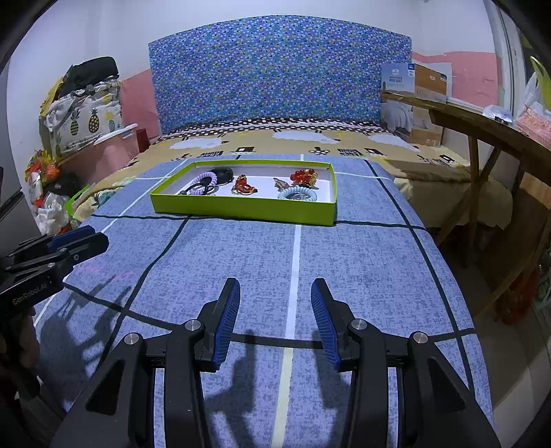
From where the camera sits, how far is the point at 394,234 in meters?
0.239

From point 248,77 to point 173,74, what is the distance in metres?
0.575

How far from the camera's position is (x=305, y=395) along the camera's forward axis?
10.8cm

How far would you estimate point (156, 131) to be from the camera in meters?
1.336

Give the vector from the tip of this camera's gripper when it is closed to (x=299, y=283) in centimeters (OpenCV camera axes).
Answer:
(2.2, 1.1, 6.1)

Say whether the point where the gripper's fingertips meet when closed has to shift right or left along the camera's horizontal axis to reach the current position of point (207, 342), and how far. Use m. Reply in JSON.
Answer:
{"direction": "left", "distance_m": 0.026}

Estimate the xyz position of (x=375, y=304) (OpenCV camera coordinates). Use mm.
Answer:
(89, 64, 163)

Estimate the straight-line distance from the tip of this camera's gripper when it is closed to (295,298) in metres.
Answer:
0.054

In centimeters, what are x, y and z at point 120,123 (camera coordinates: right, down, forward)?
(-91.2, -63.7, 88.7)

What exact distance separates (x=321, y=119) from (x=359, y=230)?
4.376 feet

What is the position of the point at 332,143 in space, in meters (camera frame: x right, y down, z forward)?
(0.262, -0.396, 0.874)

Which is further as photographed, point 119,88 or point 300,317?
point 119,88

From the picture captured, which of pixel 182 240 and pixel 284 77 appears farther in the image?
pixel 284 77

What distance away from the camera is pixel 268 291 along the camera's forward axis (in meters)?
0.184

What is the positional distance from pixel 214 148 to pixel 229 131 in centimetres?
35.7

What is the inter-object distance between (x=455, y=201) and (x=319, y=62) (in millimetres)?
1206

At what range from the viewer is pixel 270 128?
46.04 inches

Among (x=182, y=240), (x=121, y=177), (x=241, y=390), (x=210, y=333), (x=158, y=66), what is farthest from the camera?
(x=158, y=66)

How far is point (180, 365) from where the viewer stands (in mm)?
53

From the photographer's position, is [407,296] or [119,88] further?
[119,88]

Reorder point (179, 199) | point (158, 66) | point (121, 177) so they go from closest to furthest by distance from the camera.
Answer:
point (179, 199), point (121, 177), point (158, 66)

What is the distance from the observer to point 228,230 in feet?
0.845

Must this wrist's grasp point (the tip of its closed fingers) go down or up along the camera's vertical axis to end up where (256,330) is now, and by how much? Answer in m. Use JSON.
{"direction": "down", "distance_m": 0.040}

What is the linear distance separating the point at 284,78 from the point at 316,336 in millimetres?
1502

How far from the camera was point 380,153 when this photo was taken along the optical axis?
0.757 m

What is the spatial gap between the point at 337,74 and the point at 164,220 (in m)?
1.466

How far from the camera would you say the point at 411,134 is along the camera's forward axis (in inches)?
37.80
